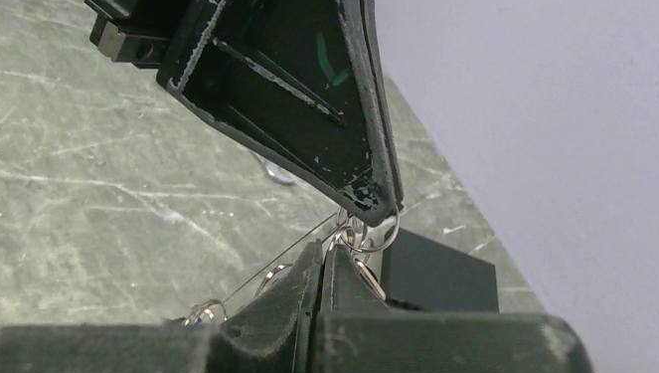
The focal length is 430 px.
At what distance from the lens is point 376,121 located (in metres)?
0.139

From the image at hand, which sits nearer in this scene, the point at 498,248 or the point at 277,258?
the point at 277,258

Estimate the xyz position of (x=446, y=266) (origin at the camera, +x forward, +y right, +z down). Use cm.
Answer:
(54.0, 14.9, 10.1)

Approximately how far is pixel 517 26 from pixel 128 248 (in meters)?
0.558

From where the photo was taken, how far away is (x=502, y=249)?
64.0cm

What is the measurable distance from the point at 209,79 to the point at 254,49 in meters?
0.018

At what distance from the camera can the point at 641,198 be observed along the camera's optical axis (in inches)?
19.37

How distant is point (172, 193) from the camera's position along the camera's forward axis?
1.564ft

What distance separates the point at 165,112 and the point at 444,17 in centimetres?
44.7

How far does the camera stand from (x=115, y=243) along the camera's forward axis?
42.2cm

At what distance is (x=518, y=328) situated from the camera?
0.107ft

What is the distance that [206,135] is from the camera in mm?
542

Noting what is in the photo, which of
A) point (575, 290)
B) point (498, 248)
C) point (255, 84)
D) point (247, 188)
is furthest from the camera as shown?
point (498, 248)

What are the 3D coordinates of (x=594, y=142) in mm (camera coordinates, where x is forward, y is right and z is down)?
(527, 332, -55)

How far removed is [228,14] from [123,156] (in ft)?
1.319

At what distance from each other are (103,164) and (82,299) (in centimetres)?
15.0

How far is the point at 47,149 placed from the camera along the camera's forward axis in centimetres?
45.0

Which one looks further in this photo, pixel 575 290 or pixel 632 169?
pixel 575 290

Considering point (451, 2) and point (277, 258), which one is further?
point (451, 2)

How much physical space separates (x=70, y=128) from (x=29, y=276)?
17.1 cm

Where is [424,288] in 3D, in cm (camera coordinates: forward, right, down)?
(50.7, 11.4, 12.2)

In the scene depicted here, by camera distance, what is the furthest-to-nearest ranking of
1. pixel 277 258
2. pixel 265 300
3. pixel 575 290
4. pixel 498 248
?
pixel 498 248 > pixel 575 290 > pixel 277 258 > pixel 265 300

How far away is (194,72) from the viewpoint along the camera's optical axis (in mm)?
136
